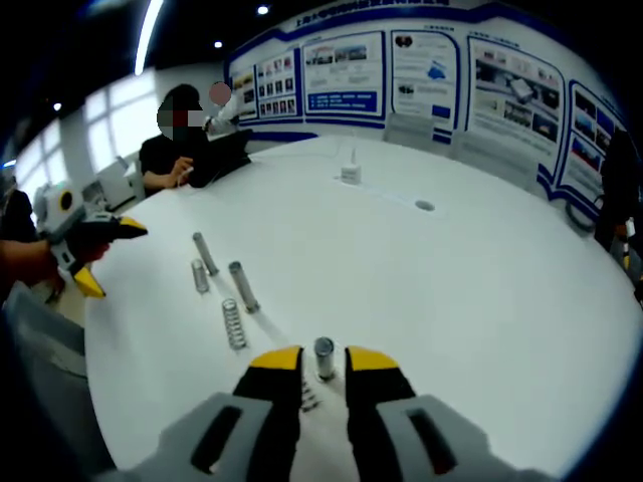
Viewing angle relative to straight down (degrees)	54
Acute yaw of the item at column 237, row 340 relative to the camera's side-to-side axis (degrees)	65
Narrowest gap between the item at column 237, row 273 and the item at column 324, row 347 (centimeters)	9
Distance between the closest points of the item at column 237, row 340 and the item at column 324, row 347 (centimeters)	7
